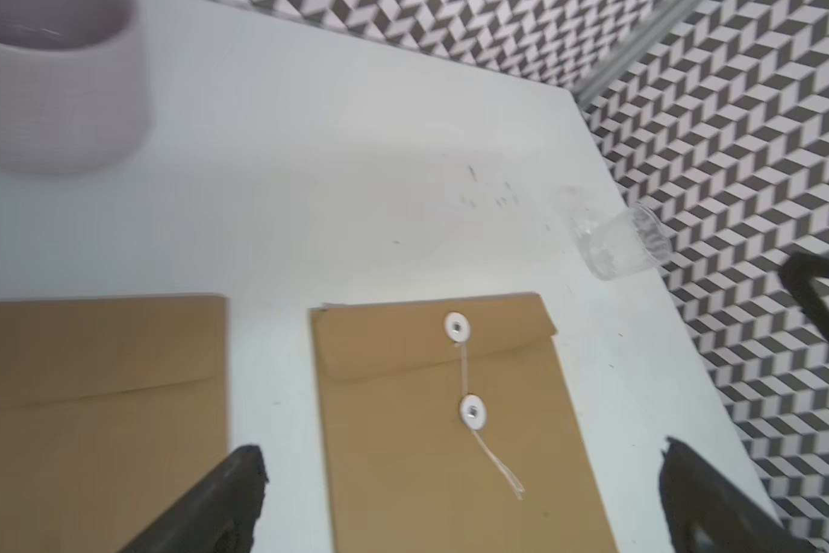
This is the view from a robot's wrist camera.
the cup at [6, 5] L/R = left
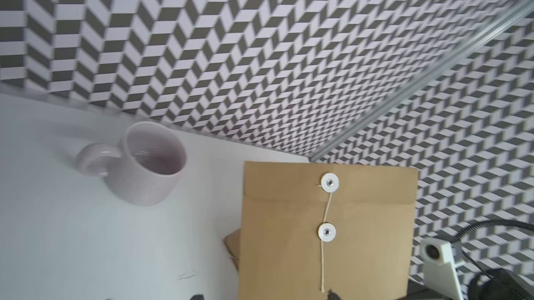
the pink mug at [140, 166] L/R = left
